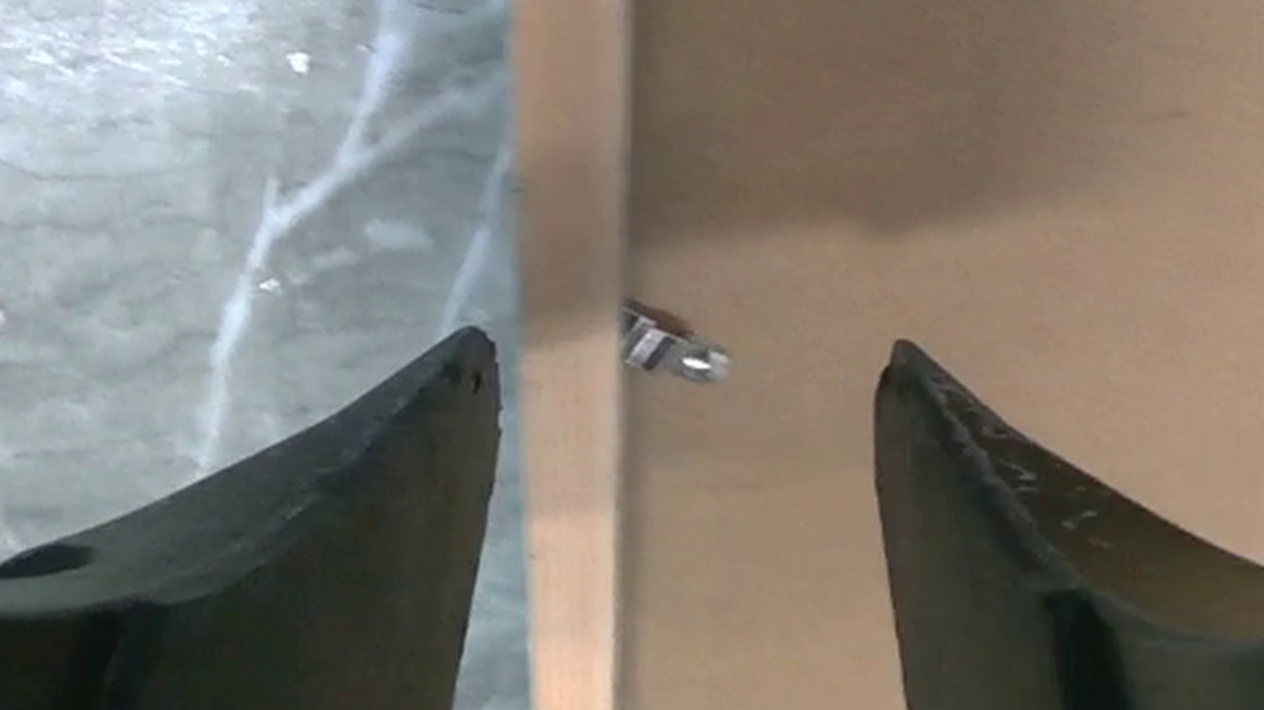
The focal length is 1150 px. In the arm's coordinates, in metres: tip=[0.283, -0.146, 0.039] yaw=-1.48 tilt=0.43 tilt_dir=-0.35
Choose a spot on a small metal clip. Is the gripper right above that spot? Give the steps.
Small metal clip: at (663, 348)
Going straight down, the gripper lands at: (660, 255)
Offset right in the picture ~ -0.001 m
Offset up in the picture ~ -0.018 m
Picture right, in the arm's axes = (cos(yaw), sin(yaw)) = (cos(-1.48), sin(-1.48)) = (0.091, -0.996)
Picture up, in the arm's axes = (-sin(yaw), cos(yaw)) = (0.996, 0.091)
Move = offset right * picture right + offset up * picture up = -0.001 * (0.091, -0.996) + (-0.018) * (0.996, 0.091) = (-0.018, -0.001) m
Target = tip + move = (0.283, -0.146) + (-0.018, -0.001) = (0.265, -0.147) m
Distance to move = sqrt((-0.018)**2 + (-0.001)**2) = 0.018 m
Lined up (within 0.02 m)? 0.018 < 0.02, so yes
